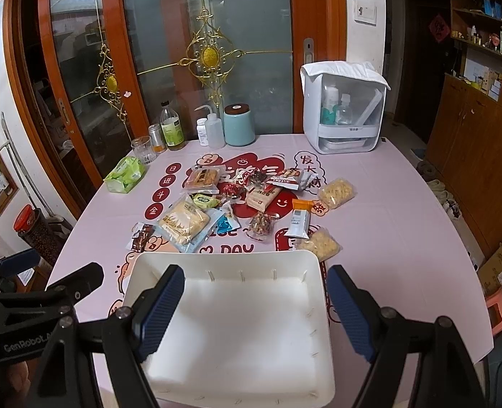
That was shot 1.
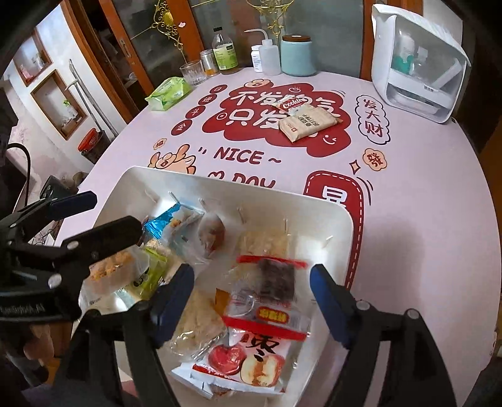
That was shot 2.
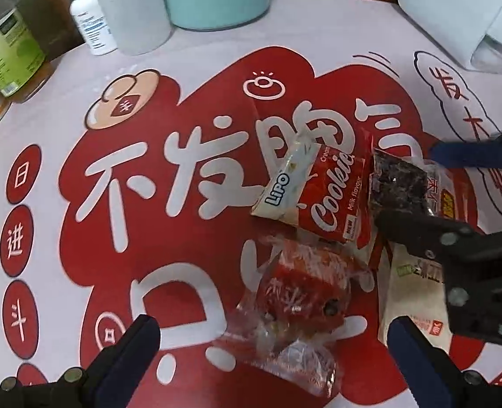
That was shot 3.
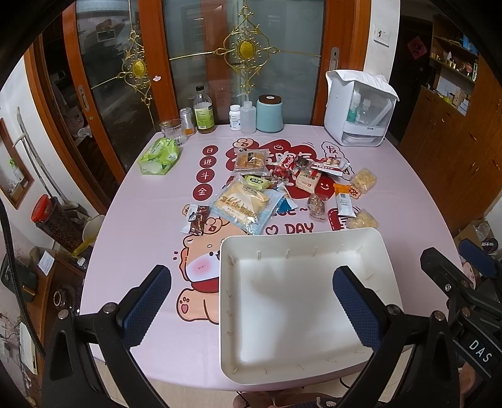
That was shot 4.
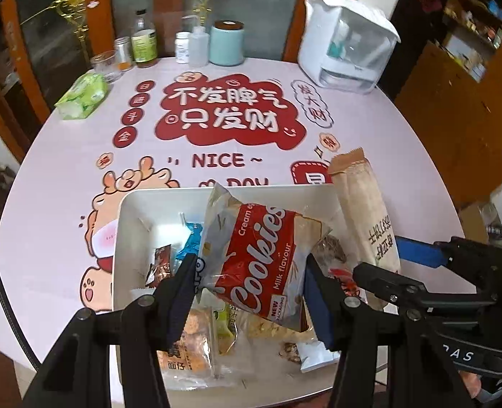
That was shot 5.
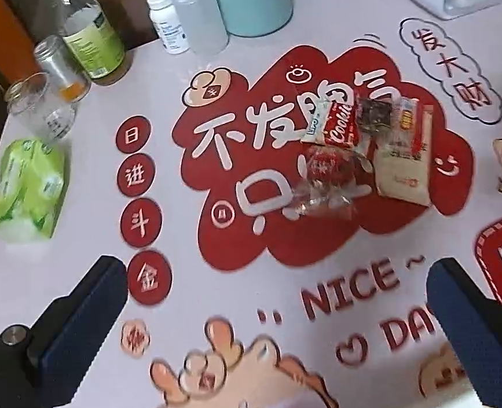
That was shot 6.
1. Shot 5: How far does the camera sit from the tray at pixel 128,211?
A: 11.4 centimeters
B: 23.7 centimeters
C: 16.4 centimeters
B
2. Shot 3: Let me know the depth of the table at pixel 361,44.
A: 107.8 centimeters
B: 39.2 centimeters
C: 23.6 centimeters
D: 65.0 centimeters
C
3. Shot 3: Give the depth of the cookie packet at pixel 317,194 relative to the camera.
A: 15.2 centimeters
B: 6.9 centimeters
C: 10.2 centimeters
A
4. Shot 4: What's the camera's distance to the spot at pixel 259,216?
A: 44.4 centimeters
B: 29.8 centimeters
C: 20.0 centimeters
A
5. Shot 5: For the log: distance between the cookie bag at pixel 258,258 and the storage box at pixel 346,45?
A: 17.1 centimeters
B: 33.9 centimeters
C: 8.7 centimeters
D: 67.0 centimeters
D
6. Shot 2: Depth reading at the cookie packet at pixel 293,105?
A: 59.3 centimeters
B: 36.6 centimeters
B
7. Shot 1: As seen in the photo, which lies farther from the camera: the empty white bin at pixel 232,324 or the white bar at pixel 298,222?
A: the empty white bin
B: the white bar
B
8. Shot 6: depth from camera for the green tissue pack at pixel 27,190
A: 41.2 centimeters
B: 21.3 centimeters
A
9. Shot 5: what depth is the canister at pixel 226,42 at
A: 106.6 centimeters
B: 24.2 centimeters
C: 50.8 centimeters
C
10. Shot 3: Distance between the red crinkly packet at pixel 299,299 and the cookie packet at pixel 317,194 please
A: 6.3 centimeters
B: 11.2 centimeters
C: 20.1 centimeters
A
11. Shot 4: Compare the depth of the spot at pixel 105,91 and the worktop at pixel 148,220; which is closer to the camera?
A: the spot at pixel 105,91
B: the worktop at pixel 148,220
B
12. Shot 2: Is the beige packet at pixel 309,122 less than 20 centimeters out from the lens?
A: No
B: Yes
A
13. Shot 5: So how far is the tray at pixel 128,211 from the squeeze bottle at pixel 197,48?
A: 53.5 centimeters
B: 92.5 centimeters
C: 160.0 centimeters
A
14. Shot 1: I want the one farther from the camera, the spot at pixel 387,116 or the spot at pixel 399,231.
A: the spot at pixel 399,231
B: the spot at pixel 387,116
B
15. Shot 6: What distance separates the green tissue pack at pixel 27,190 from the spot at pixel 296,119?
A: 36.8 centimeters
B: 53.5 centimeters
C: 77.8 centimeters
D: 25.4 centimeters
A
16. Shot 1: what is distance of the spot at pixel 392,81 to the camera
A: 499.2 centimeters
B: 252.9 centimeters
B
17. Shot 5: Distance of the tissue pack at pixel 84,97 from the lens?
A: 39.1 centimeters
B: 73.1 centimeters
A
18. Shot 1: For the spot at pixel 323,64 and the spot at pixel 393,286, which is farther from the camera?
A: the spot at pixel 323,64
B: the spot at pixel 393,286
A
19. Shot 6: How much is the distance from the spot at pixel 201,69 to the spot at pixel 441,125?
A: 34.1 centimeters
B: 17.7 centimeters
A
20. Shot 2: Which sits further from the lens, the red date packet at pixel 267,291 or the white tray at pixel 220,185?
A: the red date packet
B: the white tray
B
